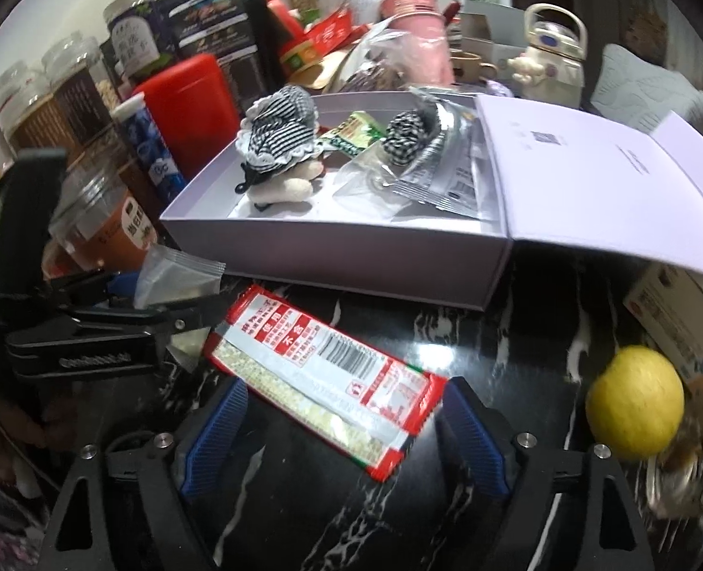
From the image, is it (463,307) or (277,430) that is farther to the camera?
(463,307)

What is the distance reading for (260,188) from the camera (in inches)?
8.75

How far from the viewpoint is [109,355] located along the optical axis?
0.093 meters

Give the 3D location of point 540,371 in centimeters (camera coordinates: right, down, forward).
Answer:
(10.5, 4.6, 13.2)

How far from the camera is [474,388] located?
0.135 m

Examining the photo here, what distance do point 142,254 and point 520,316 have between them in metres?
0.296

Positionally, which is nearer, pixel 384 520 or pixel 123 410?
pixel 384 520

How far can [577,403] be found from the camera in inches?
4.55

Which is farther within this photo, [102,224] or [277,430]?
[102,224]

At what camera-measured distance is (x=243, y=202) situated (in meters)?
0.260

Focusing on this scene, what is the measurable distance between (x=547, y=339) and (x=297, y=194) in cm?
20.6

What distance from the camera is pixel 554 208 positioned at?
0.379 ft

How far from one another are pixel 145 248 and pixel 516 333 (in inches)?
11.54

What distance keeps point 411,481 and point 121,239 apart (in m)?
0.265

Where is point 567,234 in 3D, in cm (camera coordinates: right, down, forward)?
(9.8, -2.4, 10.5)

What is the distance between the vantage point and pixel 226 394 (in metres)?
0.096

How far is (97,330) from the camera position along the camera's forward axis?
9.2cm

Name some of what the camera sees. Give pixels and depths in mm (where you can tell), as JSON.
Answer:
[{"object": "red-and-white packet", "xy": [323, 368], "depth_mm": 144}, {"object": "yellow fruit", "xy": [636, 409]}]
